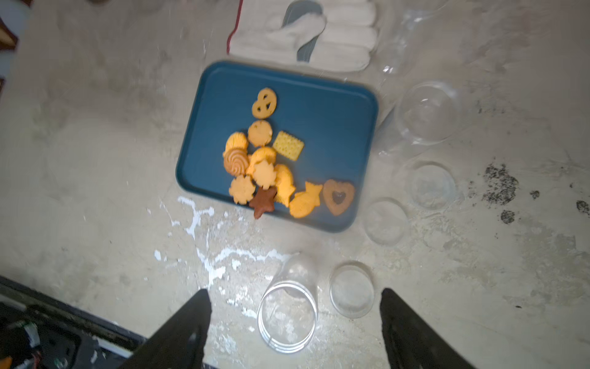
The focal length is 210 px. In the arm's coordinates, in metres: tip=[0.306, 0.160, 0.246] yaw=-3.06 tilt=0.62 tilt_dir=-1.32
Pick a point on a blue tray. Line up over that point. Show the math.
Blue tray: at (326, 112)
Going straight down, the gripper lands at: (313, 240)
Gap right in the picture ≈ 0.025 m
Gap up in the picture ≈ 0.195 m
Picture right, in the arm's axes = (cos(yaw), sin(yaw)) = (cos(-3.06), sin(-3.06)) = (-0.997, -0.082)
Picture up, in the arm's axes = (-sin(yaw), cos(yaw)) = (0.082, -0.997)
Move = gap right × picture right + gap up × picture up = 0.025 × (-0.997, -0.082) + 0.195 × (0.082, -0.997) = (-0.009, -0.196) m
Goal = tip + move = (0.306, 0.160) + (-0.009, -0.196) = (0.297, -0.036) m
Distance to move = √((-0.009)² + (-0.196)²) = 0.196 m
Lined up before the move (within 0.02 m)? 0.196 ≥ 0.02, so no
